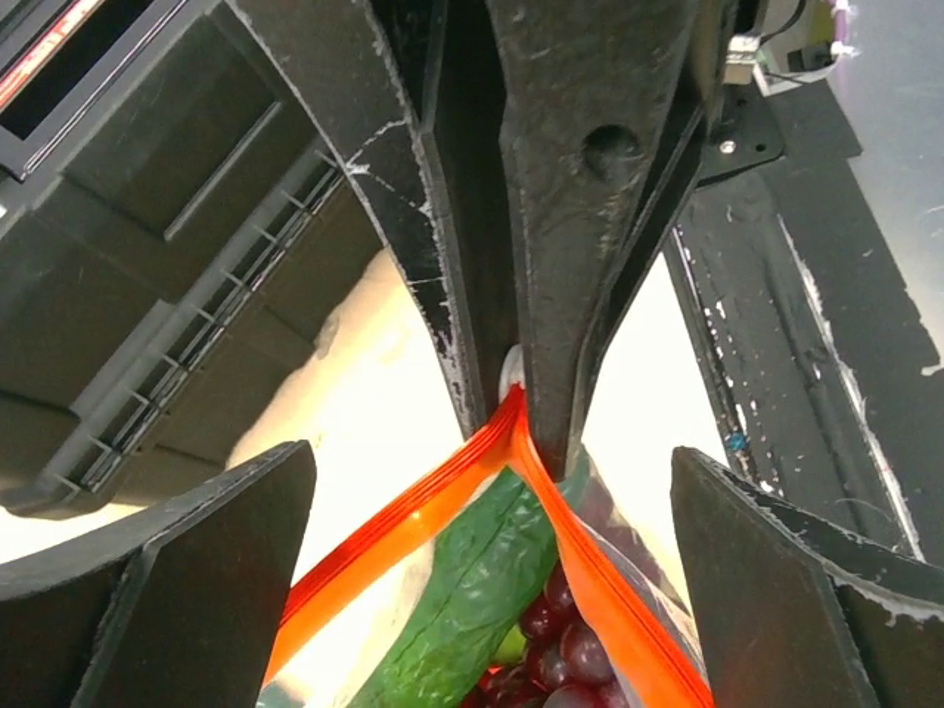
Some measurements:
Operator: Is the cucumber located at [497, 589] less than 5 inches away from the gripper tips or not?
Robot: Yes.
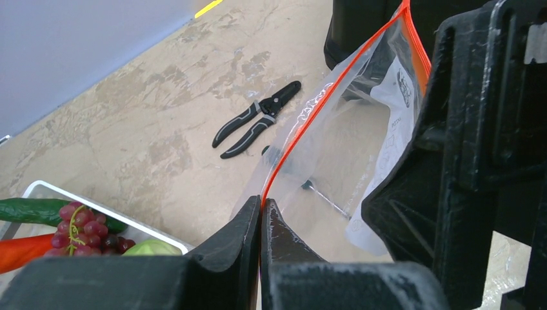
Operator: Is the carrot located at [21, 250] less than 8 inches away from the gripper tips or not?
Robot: No.
